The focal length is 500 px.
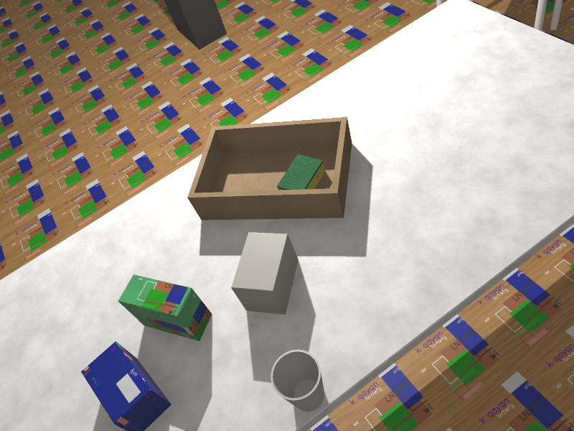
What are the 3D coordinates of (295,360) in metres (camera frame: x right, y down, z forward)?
(0.013, 0.214, 0.735)

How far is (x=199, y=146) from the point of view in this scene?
234.5 centimetres

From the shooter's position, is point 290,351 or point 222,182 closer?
point 290,351

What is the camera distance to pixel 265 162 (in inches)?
43.02

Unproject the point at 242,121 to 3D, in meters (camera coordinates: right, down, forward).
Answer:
(-0.211, -0.451, 2.380)

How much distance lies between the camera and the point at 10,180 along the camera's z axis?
2.533 metres

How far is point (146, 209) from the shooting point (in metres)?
1.098

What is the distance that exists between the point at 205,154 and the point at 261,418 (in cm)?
53.8

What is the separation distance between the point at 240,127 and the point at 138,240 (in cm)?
32.1

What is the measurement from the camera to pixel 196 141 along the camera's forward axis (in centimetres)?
236.8

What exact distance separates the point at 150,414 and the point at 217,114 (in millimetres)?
1863

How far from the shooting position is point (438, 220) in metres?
0.901

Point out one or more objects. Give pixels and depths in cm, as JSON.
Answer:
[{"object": "box", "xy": [125, 388], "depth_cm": 76.2}, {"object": "sponge", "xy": [302, 174], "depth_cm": 100.0}]

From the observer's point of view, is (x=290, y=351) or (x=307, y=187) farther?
(x=307, y=187)

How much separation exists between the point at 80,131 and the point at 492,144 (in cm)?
226.9

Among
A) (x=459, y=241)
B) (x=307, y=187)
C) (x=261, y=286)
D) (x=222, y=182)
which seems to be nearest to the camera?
(x=261, y=286)

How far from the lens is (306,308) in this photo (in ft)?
2.812

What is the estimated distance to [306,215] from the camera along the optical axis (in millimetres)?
967
